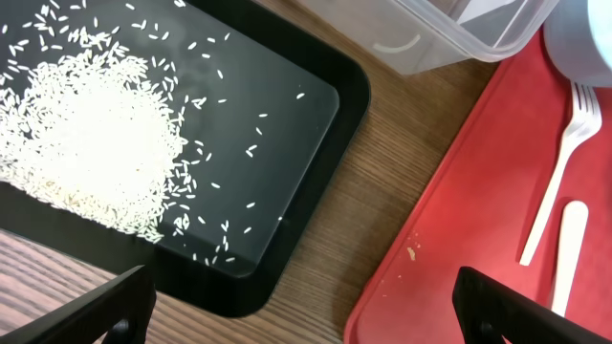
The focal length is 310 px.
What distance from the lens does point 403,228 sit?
255 mm

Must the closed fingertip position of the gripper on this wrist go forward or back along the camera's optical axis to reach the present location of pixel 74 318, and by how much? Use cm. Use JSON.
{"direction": "back", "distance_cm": 3.1}

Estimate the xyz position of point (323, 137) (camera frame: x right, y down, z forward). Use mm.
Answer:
(13, -27, 237)

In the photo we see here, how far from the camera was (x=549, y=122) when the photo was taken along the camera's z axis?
0.265m

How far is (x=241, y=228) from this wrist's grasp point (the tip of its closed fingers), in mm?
149

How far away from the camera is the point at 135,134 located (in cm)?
21.7

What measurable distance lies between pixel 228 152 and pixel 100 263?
0.351ft

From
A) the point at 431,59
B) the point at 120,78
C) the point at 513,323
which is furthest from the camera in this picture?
the point at 120,78

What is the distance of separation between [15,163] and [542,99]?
0.406 meters

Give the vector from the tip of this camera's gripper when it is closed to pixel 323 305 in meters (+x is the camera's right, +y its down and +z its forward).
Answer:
(0.015, 0.075, 0.159)

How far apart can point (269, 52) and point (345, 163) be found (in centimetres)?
10.1

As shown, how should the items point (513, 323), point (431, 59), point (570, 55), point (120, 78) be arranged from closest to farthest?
point (513, 323) → point (431, 59) → point (120, 78) → point (570, 55)

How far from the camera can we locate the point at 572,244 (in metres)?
0.279

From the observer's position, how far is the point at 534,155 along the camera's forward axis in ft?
0.871

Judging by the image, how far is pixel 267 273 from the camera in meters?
0.225

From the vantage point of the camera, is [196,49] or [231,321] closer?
[196,49]

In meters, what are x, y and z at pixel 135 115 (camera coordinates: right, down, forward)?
(-0.120, -0.040, 0.216)

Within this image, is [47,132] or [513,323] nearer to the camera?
[513,323]

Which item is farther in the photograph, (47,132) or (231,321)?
(231,321)

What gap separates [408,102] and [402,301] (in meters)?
0.166

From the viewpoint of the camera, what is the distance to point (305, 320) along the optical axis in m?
0.254

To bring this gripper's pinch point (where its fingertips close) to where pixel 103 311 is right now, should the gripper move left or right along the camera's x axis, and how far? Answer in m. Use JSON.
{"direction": "left", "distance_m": 0.047}

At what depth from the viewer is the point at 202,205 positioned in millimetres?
229

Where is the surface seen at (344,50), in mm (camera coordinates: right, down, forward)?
(29, -94, 236)

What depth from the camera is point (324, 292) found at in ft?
0.833

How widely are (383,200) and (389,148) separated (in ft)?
0.138

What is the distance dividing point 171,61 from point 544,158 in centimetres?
31.3
